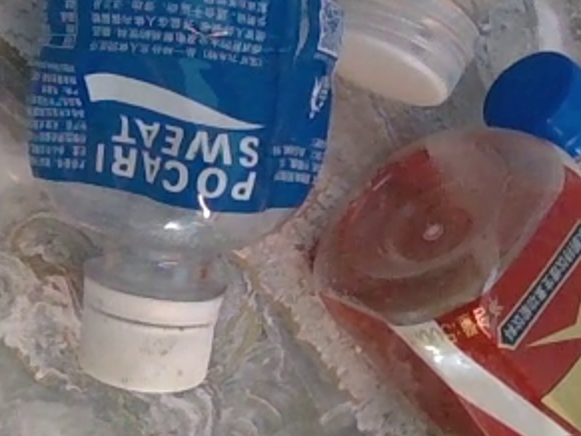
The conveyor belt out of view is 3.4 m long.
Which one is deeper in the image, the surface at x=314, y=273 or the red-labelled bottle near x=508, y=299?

surface at x=314, y=273

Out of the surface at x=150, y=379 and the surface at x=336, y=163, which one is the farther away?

surface at x=336, y=163

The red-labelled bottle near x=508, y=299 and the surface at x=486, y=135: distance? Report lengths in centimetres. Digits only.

5.3

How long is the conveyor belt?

3.4 m

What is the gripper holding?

Nothing visible

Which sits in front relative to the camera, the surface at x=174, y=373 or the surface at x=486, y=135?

surface at x=174, y=373

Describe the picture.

An upside-down Pocari Sweat bottle with a white cap lies beside a bottle with a red label on a marbled surface, with a clear container with a whitish end and a blue cap-like object behind them.

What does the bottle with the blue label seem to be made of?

It seems to be made of clear plastic.

